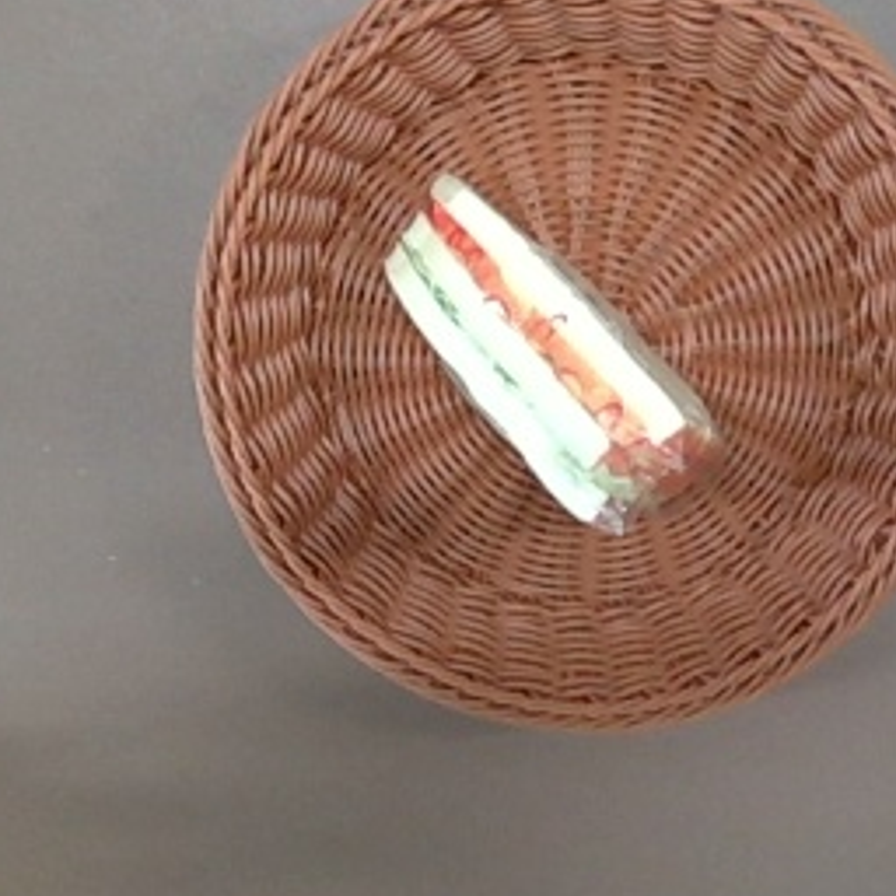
- In photo terms, if a rope tied to the basket at x=848, y=537 is pulled leftwards, does the basket at x=848, y=537 move toward the centre or away from the centre?
- toward the centre
- If held right in front of the wrist camera, which would block less of the view, the sandwich or the basket at x=848, y=537?
- the sandwich
- Suppose a life-size photo of the sandwich is scaled to the real-world size of the basket at x=848, y=537. Does it get enlarged?
- yes
